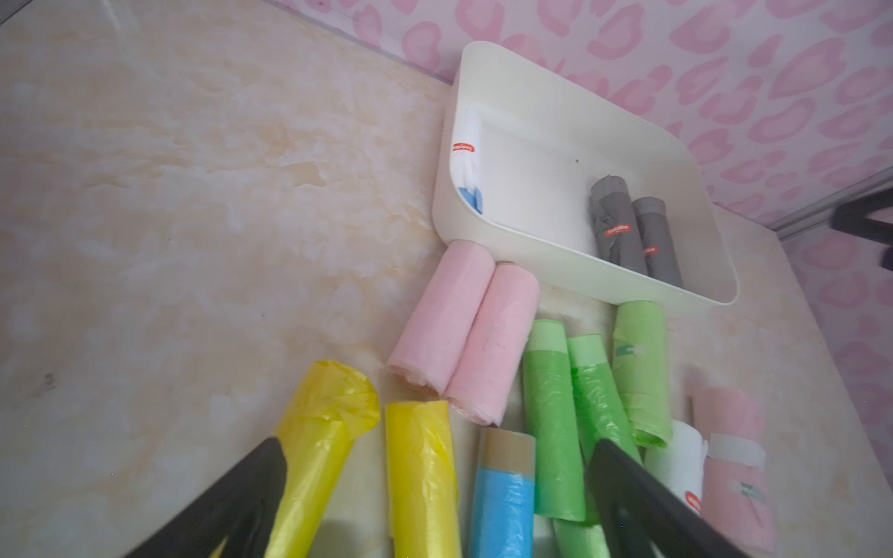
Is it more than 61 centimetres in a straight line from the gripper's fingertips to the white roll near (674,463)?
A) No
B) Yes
A) No

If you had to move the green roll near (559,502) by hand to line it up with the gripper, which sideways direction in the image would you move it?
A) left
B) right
A) left

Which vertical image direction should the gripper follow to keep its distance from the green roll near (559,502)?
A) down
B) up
B) up

